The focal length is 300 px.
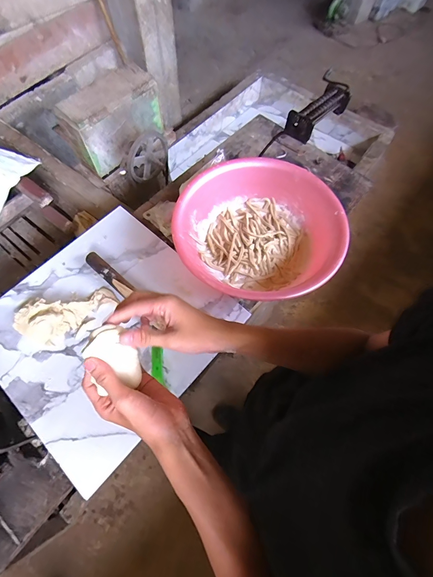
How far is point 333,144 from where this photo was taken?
214.4cm

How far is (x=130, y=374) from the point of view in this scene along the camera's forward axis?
378 mm

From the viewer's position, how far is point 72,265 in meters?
0.794

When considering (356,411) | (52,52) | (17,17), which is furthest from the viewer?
(52,52)

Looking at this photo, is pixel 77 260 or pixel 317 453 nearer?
pixel 317 453

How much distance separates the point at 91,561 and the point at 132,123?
1.666 meters

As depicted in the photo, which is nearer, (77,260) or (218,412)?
(77,260)

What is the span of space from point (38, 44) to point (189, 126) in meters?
0.875

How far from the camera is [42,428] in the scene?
2.116ft

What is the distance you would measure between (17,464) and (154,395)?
2.203 feet

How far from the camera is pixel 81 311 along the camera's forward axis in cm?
73.2

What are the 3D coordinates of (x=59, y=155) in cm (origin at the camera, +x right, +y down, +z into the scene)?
(-89.9, -77.2, 168.8)

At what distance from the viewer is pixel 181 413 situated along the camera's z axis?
1.231 feet

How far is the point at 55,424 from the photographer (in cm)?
64.9

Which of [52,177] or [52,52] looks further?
[52,52]

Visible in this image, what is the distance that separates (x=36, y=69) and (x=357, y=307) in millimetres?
2085

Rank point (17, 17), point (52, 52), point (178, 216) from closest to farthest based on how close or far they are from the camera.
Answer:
1. point (178, 216)
2. point (17, 17)
3. point (52, 52)

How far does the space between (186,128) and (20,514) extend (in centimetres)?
199.2

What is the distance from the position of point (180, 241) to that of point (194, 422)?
0.987 m

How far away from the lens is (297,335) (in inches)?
16.79

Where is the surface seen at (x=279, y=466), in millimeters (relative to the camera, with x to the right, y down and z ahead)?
(74, 205, 362)

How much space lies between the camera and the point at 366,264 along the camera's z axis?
174.2cm

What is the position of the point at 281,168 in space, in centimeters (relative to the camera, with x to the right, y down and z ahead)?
(17.7, -33.3, 80.4)
